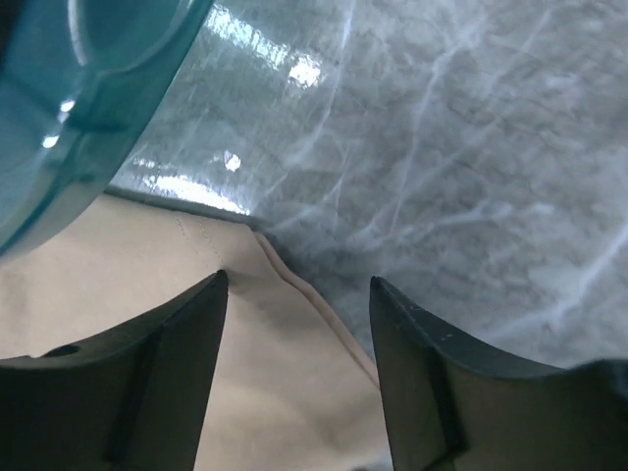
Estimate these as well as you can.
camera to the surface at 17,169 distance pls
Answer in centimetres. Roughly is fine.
7 cm from the camera.
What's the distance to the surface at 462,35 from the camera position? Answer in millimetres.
127 mm, roughly.
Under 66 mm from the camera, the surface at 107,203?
No
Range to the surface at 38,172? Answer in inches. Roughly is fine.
About 3 in from the camera.
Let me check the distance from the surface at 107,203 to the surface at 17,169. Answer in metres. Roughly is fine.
Approximately 0.10 m.
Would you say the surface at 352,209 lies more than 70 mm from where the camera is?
Yes
